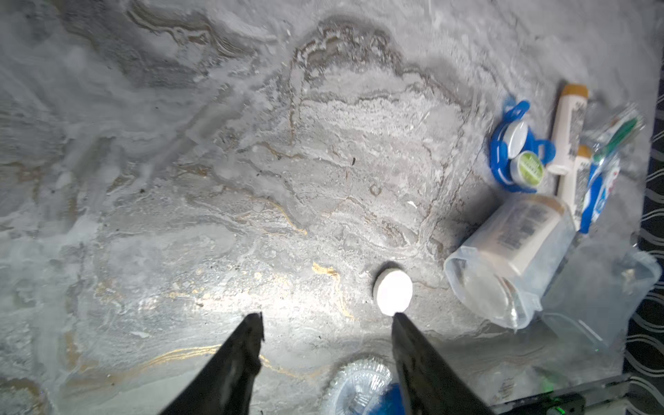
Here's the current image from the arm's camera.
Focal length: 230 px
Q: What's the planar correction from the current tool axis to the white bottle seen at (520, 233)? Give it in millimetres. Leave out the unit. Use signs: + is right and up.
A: (189, -44)
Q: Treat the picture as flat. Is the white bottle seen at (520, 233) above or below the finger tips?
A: above
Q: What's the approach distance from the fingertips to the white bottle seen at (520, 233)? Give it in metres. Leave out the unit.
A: 0.123
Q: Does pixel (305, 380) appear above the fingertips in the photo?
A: no
